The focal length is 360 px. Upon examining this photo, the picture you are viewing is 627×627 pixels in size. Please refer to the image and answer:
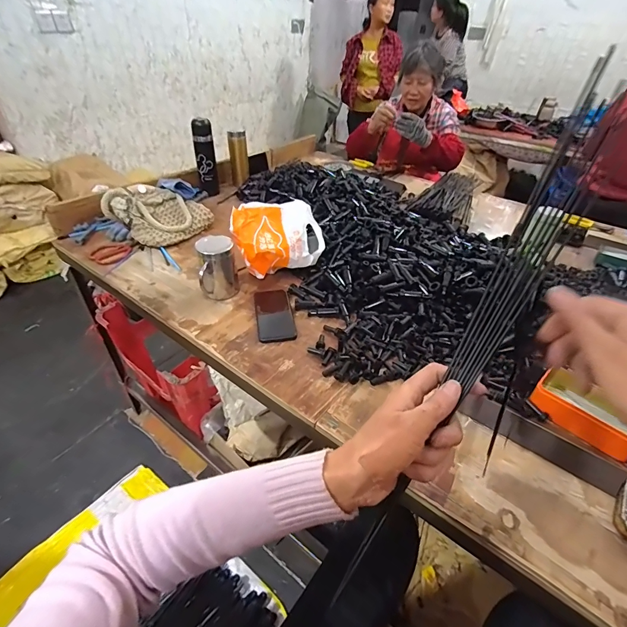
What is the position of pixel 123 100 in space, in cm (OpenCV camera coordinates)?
(-117.3, -132.0, 222.6)

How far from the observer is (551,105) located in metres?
1.89

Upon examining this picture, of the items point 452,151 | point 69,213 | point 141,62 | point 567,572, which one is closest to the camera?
point 567,572

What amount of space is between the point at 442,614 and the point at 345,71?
273.9 cm

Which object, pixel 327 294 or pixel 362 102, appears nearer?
pixel 327 294

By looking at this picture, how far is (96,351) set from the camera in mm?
1469

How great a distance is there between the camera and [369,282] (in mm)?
763

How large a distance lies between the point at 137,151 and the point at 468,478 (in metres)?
2.63

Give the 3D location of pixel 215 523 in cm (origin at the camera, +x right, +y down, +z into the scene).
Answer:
(-8.1, 17.4, 29.8)

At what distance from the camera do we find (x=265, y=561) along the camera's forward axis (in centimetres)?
104.6

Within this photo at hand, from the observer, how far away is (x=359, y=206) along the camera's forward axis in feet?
3.37

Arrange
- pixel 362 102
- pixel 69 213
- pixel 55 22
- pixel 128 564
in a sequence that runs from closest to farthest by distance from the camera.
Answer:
1. pixel 128 564
2. pixel 69 213
3. pixel 55 22
4. pixel 362 102

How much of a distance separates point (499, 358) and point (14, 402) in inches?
66.96

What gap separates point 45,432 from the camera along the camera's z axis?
131.3cm

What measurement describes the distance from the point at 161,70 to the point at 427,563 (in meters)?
2.85

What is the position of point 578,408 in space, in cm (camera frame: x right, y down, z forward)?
(39.9, 14.3, 54.1)

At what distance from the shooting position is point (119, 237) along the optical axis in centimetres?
96.5

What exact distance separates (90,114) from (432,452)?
2.53m

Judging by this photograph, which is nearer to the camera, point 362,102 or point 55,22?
point 55,22

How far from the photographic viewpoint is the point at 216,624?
0.88 metres

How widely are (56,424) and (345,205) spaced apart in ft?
4.27

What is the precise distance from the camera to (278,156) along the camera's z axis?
1.43 metres

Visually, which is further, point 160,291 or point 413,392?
point 160,291
